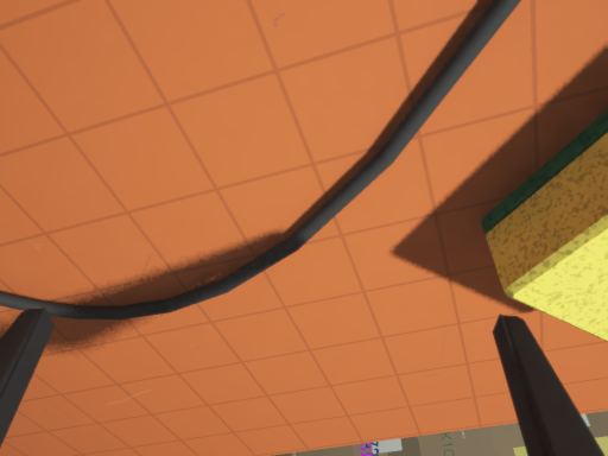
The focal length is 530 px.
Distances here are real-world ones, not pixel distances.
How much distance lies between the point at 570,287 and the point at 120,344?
0.591 feet

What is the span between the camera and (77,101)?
0.147 m

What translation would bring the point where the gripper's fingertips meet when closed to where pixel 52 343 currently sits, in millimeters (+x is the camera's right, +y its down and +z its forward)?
(-103, 29, 108)

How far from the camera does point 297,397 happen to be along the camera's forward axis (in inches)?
10.39

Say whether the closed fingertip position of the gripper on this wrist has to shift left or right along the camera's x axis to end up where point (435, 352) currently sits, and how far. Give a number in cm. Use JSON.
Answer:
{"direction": "right", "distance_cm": 6.6}

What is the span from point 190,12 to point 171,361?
163 mm

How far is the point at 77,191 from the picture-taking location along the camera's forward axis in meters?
0.170

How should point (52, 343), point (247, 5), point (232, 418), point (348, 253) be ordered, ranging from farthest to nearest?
point (232, 418), point (52, 343), point (348, 253), point (247, 5)

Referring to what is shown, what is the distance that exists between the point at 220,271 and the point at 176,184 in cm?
4.3

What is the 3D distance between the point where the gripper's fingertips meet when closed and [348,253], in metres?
0.071

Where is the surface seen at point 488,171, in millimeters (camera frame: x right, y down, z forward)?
(57, -18, 164)

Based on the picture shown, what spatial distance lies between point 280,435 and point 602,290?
19.9 cm

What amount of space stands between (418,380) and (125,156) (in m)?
0.171

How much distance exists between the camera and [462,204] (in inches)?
6.83

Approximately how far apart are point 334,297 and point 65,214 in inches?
4.02

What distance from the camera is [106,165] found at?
163 mm

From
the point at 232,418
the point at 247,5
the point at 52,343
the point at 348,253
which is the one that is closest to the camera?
the point at 247,5

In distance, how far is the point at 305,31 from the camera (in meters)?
0.133

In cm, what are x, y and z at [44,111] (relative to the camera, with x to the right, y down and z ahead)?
(-7.4, -3.3, 15.0)

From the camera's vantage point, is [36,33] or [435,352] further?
[435,352]

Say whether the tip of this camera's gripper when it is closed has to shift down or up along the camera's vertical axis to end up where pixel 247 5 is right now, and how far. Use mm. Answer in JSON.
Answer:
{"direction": "up", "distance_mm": 76}

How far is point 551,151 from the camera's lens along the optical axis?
6.23 inches

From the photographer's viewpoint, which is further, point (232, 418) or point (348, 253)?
point (232, 418)

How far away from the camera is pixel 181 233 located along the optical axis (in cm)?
18.3

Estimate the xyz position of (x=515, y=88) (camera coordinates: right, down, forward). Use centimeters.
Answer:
(5.8, -3.8, 14.4)

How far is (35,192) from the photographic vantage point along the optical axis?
0.561 ft
